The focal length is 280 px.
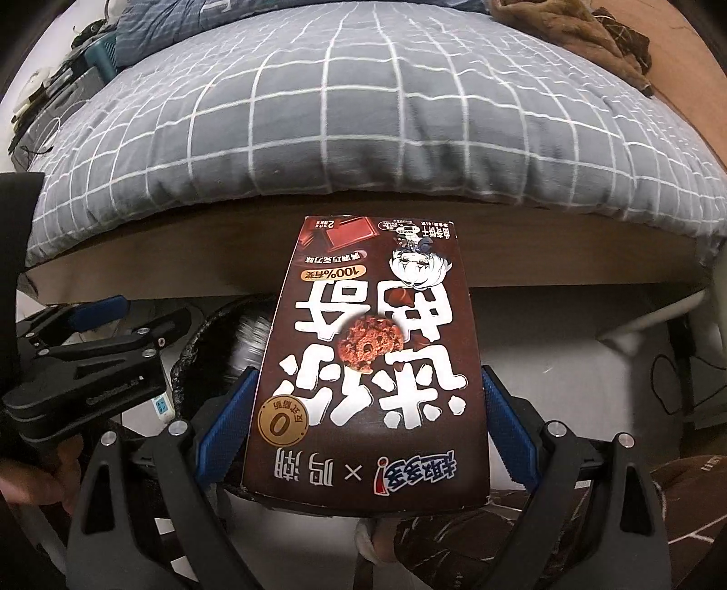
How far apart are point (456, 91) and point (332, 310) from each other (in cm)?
16.7

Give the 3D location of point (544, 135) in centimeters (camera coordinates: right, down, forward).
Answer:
(12.8, -11.8, 15.1)

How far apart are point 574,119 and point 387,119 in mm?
159

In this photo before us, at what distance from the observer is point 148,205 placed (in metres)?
0.167

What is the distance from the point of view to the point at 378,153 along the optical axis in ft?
0.526

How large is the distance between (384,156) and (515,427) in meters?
0.162

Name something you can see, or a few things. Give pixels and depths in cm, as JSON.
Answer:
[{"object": "bin", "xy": [213, 336], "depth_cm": 36.1}, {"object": "brown cookie box", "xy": [368, 363], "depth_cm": 10.7}]

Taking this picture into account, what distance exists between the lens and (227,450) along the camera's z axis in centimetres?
7.5

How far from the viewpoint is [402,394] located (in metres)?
0.099

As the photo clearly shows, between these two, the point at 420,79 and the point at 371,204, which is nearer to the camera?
the point at 420,79

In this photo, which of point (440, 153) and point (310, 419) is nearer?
point (310, 419)

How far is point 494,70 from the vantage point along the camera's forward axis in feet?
0.547

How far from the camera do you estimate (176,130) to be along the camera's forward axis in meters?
0.144

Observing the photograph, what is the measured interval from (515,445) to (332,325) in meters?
0.086

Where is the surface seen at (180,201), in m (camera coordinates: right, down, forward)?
(-0.150, -0.075, 0.175)

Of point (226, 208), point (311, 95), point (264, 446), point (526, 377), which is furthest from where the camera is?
point (526, 377)

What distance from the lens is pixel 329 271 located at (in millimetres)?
137

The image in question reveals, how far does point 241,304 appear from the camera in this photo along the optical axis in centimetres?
36.0
